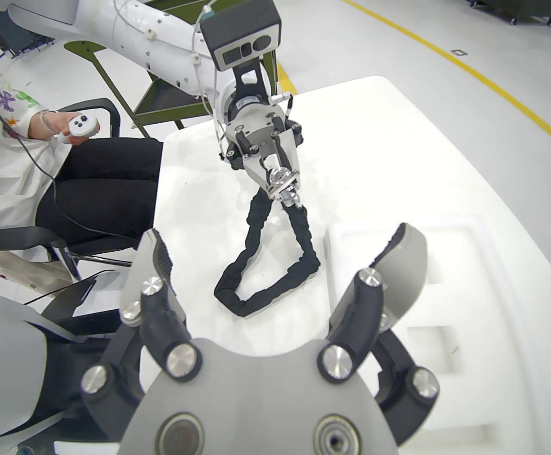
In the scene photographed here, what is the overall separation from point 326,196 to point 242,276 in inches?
7.87

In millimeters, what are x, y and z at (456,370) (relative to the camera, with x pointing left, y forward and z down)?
(-202, 194, 159)

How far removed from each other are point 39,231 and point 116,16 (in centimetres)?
45.7

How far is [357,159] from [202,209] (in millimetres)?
318

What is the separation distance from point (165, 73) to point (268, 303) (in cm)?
37.6

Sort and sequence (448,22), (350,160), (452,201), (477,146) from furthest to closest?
1. (448,22)
2. (477,146)
3. (350,160)
4. (452,201)

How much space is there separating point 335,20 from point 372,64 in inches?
49.07

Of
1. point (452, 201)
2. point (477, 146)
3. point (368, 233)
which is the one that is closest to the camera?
point (368, 233)

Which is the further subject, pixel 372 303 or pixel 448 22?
pixel 448 22

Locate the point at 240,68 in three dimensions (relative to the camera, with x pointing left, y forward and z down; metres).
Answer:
(0.031, 0.232, -0.176)

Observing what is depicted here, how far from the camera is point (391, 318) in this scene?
8.0cm

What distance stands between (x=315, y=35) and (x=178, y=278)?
2.930 metres

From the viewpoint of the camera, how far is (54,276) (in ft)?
2.081

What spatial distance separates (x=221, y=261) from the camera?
1.121 feet

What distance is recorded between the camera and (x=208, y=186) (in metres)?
0.427

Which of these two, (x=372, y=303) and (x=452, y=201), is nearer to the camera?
(x=372, y=303)

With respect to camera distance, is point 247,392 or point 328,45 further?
point 328,45

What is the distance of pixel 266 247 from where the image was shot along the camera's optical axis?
0.338 m

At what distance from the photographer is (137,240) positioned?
569 millimetres

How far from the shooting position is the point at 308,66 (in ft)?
6.118

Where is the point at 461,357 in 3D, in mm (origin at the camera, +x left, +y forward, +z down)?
(-210, 198, 148)

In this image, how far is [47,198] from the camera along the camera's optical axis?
512 mm

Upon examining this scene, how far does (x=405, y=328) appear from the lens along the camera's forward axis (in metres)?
0.222
